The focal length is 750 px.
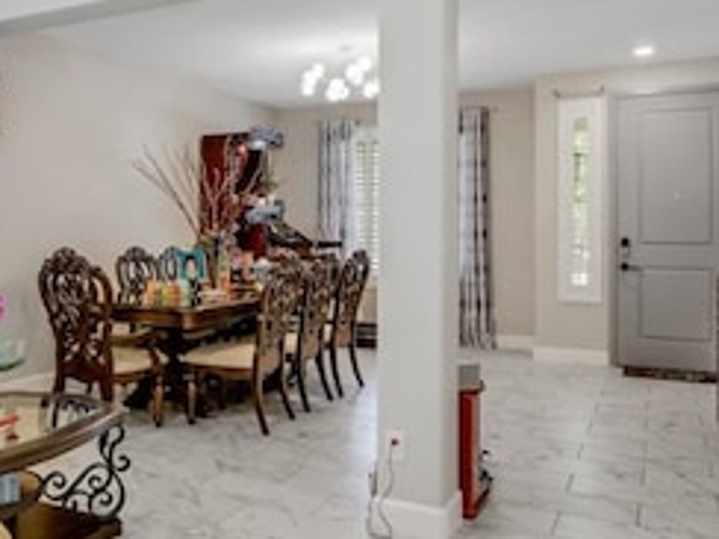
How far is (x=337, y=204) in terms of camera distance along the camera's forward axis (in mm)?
8142

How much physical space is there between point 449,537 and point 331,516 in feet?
1.51

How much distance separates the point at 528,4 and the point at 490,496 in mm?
2964

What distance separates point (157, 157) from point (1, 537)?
578 centimetres

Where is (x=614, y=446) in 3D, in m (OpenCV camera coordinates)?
(1.28, 0.93, 4.45)

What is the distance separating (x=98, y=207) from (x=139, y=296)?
4.46 ft

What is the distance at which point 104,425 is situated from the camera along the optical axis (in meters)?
2.50

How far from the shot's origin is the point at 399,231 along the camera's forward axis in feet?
9.66

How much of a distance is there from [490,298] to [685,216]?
1.87 metres

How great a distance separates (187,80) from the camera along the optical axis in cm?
685

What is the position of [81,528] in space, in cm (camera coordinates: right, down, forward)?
(-103, 94, 260)

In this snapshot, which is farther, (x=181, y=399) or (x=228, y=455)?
(x=181, y=399)

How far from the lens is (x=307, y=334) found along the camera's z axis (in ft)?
16.0

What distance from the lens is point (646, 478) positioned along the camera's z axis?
390 cm

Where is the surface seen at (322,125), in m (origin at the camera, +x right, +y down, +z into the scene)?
(-0.49, -1.59, 8.17)

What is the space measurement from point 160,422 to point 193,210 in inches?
118

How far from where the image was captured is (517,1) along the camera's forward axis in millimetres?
4740

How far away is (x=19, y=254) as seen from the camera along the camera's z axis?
4.89 meters

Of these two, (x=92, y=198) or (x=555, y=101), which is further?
(x=555, y=101)

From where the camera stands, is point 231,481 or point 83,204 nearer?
point 231,481

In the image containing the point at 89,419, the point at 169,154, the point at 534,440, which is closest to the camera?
the point at 89,419

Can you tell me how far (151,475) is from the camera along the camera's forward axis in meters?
3.42

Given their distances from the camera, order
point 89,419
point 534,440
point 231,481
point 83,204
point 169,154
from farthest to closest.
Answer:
point 169,154 > point 83,204 > point 534,440 > point 231,481 > point 89,419
